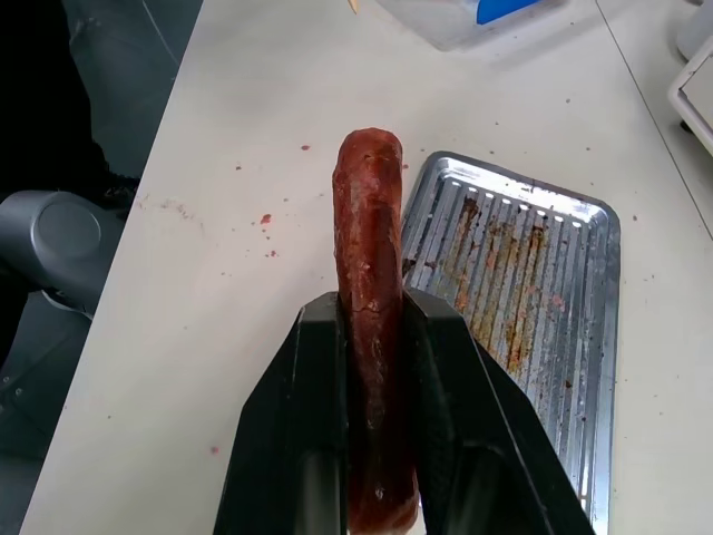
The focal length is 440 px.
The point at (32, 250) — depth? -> 14.8 inches.
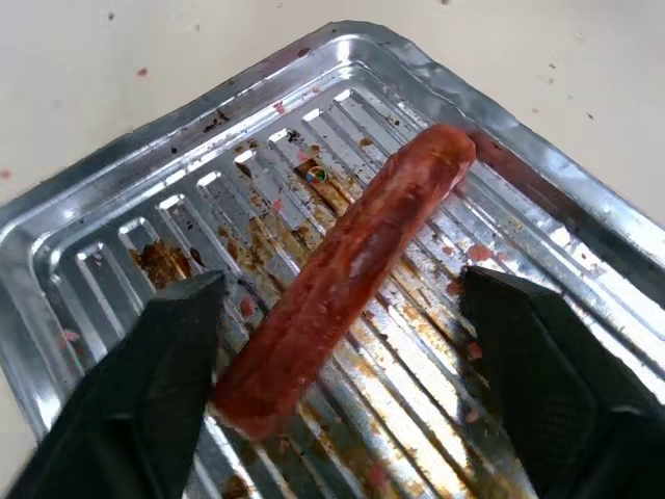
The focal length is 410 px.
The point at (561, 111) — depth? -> 5.0 inches.
